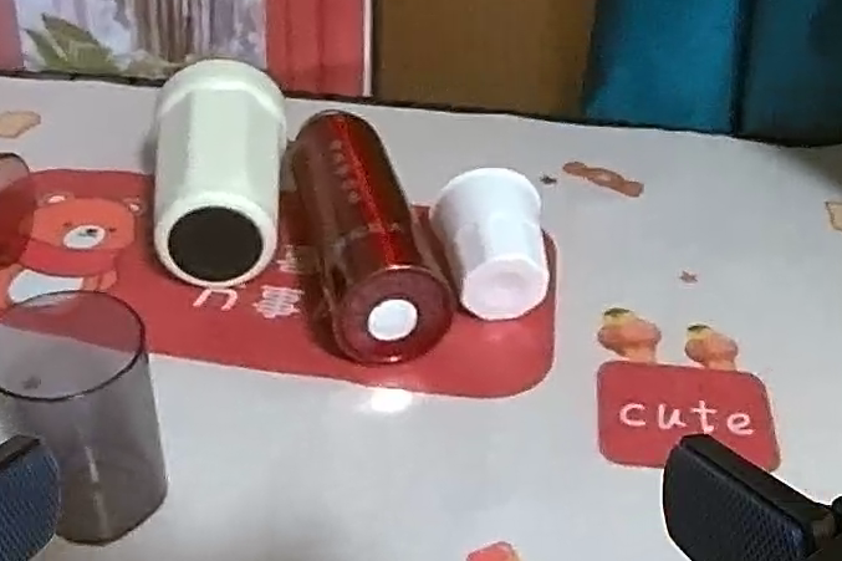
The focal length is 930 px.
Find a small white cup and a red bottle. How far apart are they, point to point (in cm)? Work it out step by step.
Small white cup: pixel (491, 210), depth ≈ 51.4 cm
Red bottle: pixel (388, 295), depth ≈ 46.4 cm
Difference in the image plane ≈ 7.2 cm
Depth difference = 51.4 - 46.4 = 5.0 cm
Distance = √(difference in the image plane² + depth difference²) = √(7.2² + 5.0²) = 8.8 cm
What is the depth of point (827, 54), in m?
0.644
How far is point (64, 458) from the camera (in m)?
0.343
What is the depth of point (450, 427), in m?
0.446
